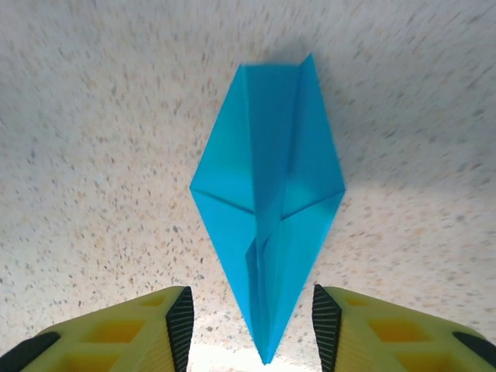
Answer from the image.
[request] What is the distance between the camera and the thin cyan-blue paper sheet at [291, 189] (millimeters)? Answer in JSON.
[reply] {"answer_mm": 199}
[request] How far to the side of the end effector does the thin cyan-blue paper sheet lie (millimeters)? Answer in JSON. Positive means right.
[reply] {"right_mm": 26}
